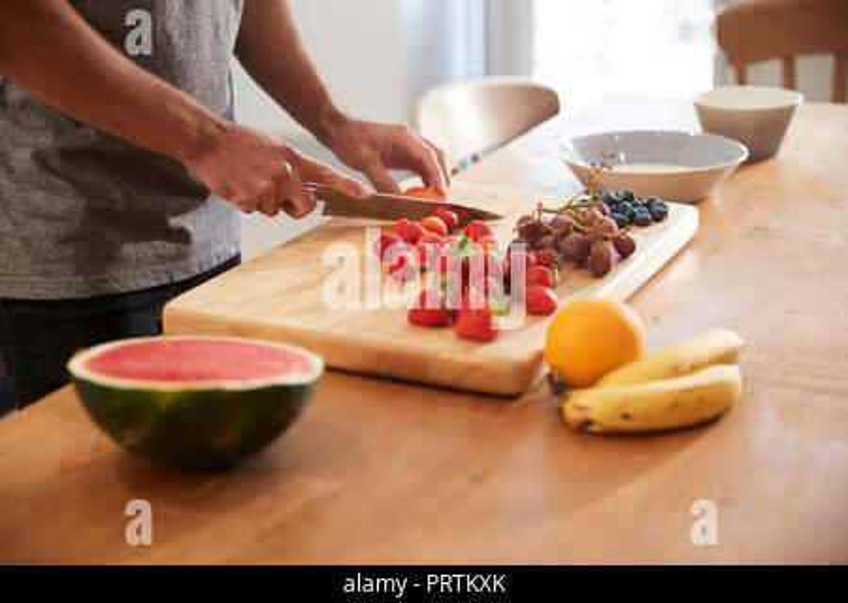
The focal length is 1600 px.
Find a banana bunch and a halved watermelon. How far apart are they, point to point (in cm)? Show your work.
Banana bunch: at (662, 389), depth ≈ 128.0 cm
Halved watermelon: at (195, 394), depth ≈ 117.4 cm
Gap in the image plane ≈ 35.9 cm
Depth gap = 128.0 − 117.4 = 10.6 cm
Straight-line distance = √(gap in the image plane² + depth gap²) = √(35.9² + 10.6²) = 37.4 cm
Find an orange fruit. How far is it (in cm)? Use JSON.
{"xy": [592, 340], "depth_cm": 131.3}
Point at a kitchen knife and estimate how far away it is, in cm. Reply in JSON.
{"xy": [389, 206], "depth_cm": 172.1}
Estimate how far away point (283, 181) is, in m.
1.549
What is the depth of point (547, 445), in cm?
128.9
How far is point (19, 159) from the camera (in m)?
1.636
